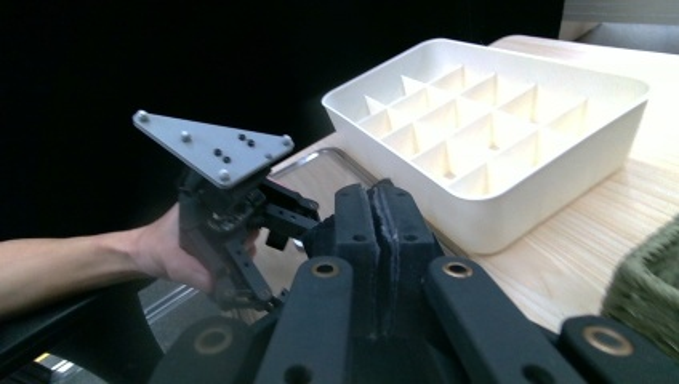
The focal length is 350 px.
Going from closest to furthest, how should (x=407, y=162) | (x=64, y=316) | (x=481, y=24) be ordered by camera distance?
(x=407, y=162), (x=64, y=316), (x=481, y=24)

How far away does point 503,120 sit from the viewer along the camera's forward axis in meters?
0.357

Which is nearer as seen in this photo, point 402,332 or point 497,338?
point 497,338

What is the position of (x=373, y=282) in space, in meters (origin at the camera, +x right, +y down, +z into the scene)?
(0.008, 0.021, 0.082)

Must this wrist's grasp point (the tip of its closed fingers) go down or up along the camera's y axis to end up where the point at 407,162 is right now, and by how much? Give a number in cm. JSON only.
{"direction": "up", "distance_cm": 3.4}

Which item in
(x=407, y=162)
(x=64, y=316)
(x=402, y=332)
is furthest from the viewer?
(x=64, y=316)

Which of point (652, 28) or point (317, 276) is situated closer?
point (317, 276)

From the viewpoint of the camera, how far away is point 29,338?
13.17 inches

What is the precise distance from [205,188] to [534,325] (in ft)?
0.689

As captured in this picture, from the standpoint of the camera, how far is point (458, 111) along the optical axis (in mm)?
413

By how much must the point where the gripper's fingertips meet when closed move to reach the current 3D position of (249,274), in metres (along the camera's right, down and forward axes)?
(-0.067, 0.046, 0.115)

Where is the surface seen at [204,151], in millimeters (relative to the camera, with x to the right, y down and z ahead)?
(-84, -25, 217)

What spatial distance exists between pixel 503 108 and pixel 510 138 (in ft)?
0.114

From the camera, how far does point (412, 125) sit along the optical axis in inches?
15.71

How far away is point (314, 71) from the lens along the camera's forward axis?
110.7 cm

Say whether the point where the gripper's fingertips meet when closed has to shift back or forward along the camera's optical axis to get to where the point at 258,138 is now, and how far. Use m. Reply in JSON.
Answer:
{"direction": "forward", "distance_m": 0.124}

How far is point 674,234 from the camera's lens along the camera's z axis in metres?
0.142

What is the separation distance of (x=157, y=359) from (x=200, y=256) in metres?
0.323

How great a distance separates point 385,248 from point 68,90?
3.226ft

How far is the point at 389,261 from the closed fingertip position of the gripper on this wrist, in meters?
0.031

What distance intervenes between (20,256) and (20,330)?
76 mm

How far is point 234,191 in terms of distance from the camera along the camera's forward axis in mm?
233

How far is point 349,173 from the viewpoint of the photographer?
1.457 ft

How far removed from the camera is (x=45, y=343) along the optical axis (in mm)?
341

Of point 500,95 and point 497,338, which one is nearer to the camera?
point 497,338

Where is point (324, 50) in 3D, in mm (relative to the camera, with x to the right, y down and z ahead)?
(-43, -446, 1093)

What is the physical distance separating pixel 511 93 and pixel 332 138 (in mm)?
246
